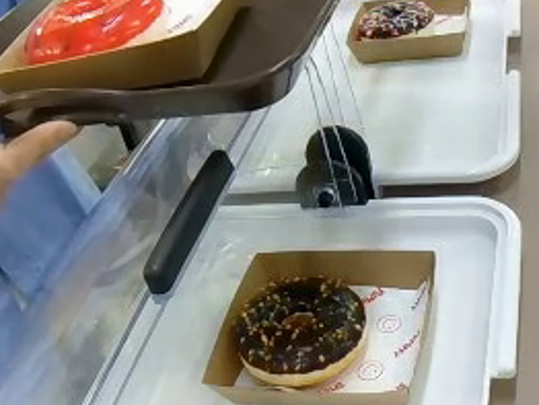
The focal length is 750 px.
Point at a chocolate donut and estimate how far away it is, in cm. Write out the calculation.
Location: (303, 327)
Endpoints: (235, 333), (365, 333)
Apparent span = 365 − 235 = 130 px
Real span ≈ 9.2 cm
Depth = focal length × real span ÷ apparent span = 750 × 9.2 ÷ 130 = 53.1 cm
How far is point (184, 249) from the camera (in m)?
0.326
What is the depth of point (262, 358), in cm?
49.1
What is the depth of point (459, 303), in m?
0.535
